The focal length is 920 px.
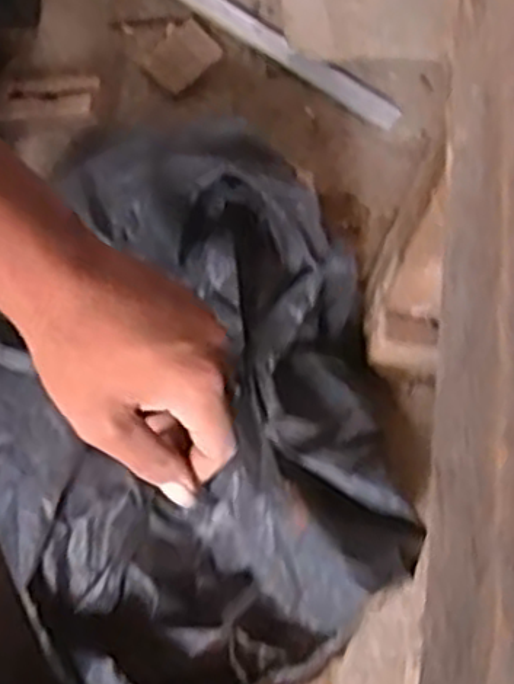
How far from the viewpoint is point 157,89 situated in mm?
622

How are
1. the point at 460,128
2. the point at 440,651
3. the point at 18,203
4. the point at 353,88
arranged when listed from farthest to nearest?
1. the point at 353,88
2. the point at 18,203
3. the point at 460,128
4. the point at 440,651

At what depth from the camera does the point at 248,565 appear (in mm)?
475

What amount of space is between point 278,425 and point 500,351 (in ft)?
0.958

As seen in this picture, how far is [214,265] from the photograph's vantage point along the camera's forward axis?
55.1 cm

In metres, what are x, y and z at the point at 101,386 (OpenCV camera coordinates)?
(-0.066, 0.019, 0.392)

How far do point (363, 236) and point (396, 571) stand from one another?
0.800ft

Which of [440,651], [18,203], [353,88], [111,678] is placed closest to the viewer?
[440,651]

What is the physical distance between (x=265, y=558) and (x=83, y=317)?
0.167 m

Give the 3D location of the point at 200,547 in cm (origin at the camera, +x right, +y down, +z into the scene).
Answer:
(-3.2, 11.5, 51.7)

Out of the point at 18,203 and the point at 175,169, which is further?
the point at 175,169

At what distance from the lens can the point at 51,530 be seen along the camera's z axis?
0.485m

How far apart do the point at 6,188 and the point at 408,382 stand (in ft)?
0.878

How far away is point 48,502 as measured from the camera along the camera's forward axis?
472mm

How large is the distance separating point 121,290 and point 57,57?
31.6 cm

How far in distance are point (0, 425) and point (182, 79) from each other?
0.279m

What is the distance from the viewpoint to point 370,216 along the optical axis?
2.031ft

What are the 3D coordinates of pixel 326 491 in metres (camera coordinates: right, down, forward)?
(0.035, 0.075, 0.467)

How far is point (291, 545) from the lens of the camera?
462mm

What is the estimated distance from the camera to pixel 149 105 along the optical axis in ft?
2.027

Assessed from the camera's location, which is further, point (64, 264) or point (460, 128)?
point (64, 264)

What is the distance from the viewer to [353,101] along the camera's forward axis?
64.3cm
